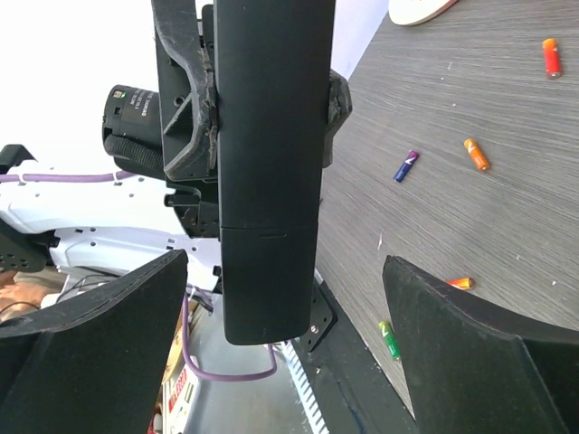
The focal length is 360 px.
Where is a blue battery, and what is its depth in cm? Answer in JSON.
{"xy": [412, 155], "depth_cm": 43.9}
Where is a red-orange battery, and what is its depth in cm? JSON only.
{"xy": [549, 44], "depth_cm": 33.3}
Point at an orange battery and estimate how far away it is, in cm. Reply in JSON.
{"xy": [481, 163], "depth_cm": 35.0}
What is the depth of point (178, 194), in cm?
31.7
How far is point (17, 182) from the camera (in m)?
0.335
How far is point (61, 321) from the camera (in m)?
0.074
